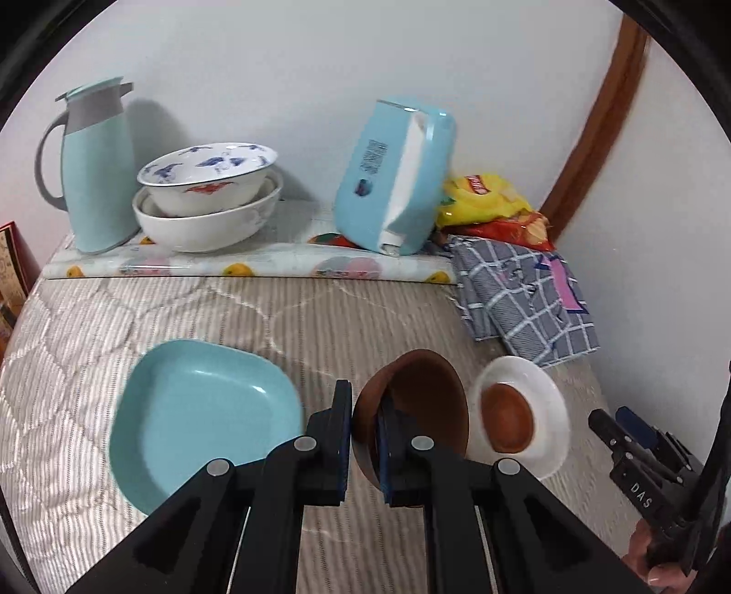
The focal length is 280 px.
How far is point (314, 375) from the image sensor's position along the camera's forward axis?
0.802ft

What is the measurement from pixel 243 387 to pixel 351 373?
0.331 ft

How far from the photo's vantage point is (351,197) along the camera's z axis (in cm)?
34.3

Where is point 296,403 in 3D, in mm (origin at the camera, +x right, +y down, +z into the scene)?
(-48, 73, 180)

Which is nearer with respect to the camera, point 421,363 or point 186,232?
point 421,363

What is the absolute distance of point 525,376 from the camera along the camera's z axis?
24.4 centimetres

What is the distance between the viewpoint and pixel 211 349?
19.0cm

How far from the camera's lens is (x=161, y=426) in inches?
6.24

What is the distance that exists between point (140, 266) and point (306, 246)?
208 mm

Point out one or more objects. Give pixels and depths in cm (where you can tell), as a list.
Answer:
- teal plate (200,411): 17.7 cm
- brown bowl (425,402): 12.7 cm
- fruit-printed mat (255,267): 29.1 cm
- teal kettle (98,182)
- striped quilt (255,320): 26.7 cm

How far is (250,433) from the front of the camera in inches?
7.09

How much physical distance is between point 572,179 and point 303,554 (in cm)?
75.1

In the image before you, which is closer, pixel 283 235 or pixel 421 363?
pixel 421 363

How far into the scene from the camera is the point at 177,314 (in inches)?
9.61

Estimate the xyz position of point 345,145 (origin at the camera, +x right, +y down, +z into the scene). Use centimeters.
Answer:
(-3.0, -23.9, 39.8)

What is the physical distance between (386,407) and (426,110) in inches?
10.76

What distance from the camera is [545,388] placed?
23.4 centimetres

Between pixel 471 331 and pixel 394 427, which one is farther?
pixel 471 331
